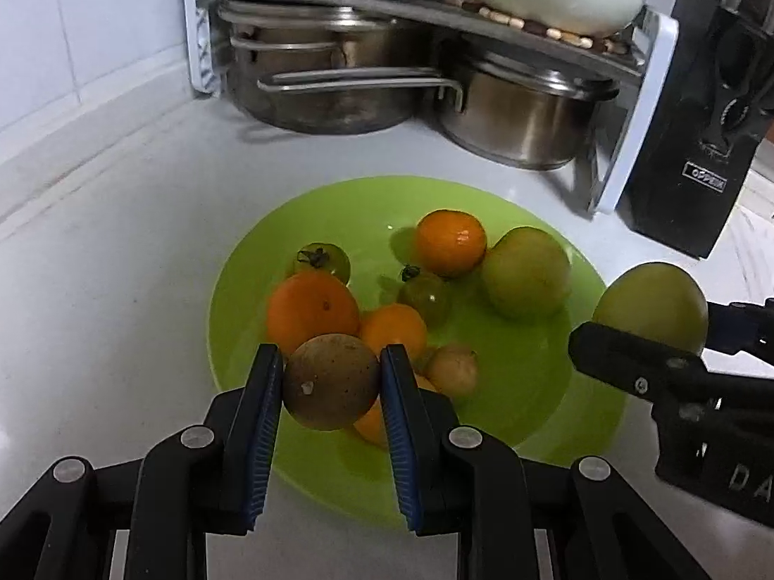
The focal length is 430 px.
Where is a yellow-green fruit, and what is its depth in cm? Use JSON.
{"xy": [525, 274], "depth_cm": 19.5}
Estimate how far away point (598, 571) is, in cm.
4.0
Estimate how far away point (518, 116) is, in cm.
31.7
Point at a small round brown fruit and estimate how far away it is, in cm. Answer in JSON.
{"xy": [329, 389], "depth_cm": 10.7}
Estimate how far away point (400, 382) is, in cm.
9.8
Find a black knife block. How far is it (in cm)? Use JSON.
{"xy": [693, 163], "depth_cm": 23.8}
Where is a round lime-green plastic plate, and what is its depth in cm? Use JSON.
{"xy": [532, 402], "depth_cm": 18.2}
